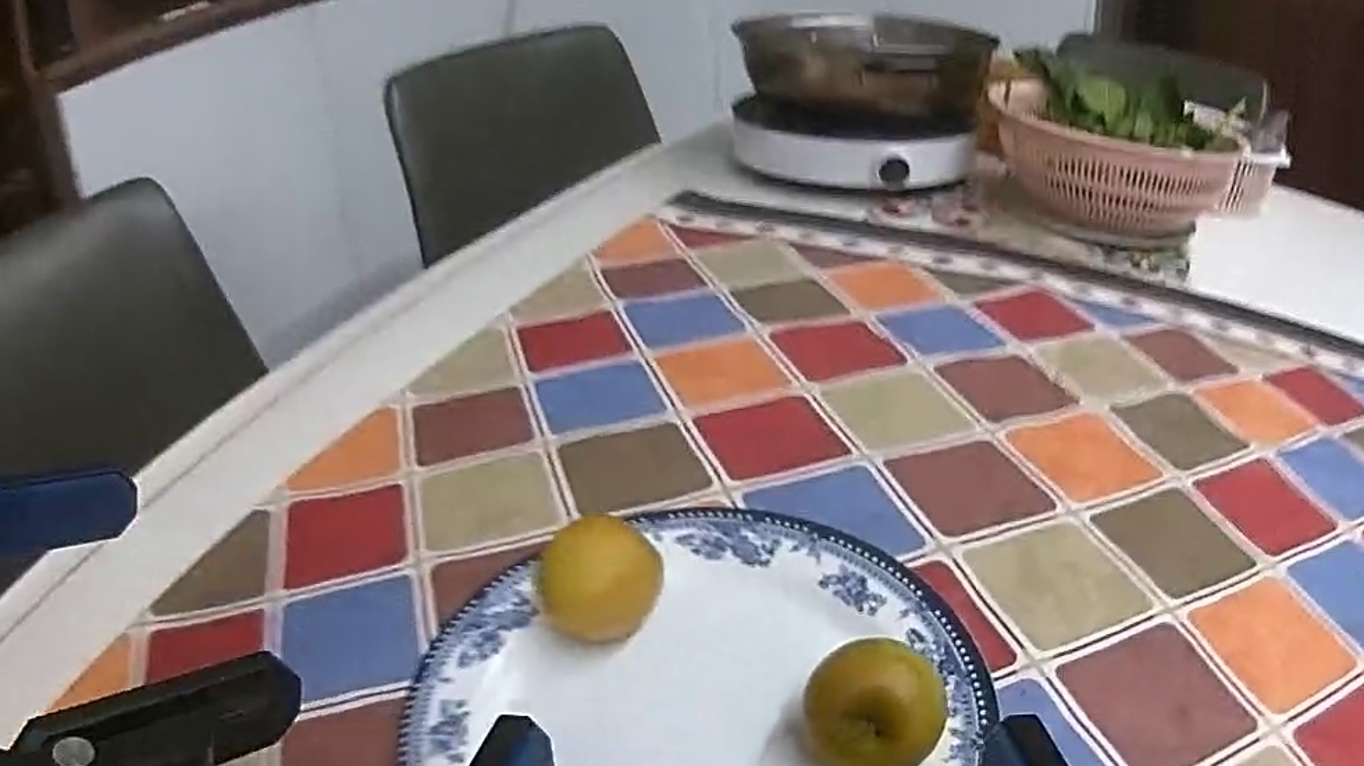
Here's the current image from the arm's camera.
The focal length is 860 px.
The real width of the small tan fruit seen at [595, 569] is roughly 0.049 m.
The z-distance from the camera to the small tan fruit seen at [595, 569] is 0.313 m.
